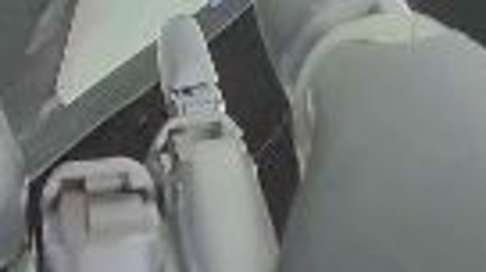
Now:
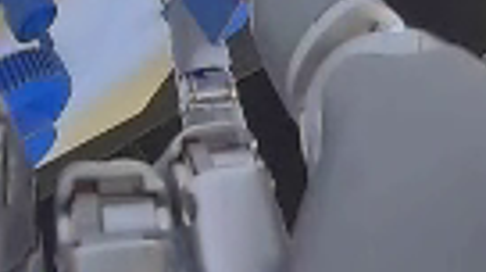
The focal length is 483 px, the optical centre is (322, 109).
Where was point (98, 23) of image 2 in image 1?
out of view
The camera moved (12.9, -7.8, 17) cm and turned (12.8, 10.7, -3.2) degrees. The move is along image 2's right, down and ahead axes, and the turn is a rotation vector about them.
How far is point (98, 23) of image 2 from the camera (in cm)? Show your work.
In image 1: out of view, so can't triangulate
Depth by eye ≈ 17.8 cm
